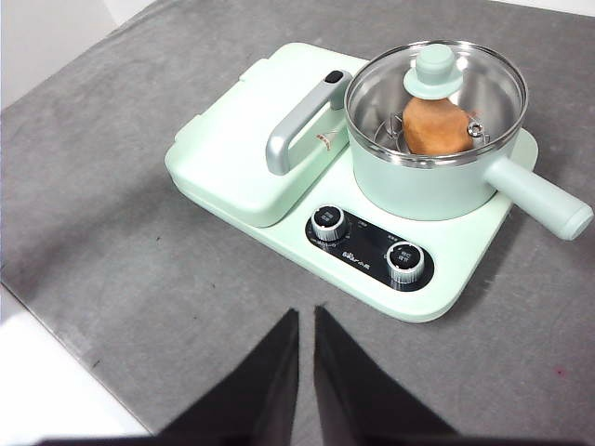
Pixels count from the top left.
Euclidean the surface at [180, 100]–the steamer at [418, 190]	470 mm.
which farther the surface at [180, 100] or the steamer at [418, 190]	The surface at [180, 100].
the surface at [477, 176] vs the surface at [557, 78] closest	The surface at [477, 176].
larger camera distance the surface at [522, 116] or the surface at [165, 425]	The surface at [165, 425].
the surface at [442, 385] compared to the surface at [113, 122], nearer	The surface at [442, 385].
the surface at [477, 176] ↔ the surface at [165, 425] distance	366 mm.
